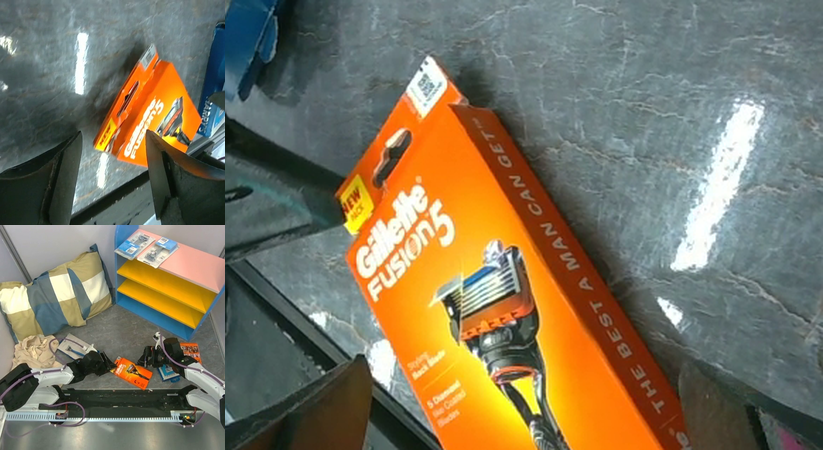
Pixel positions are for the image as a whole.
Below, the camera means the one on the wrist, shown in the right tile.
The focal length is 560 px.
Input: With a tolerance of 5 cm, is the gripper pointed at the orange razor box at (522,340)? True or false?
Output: true
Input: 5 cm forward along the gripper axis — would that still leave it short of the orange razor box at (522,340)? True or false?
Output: false
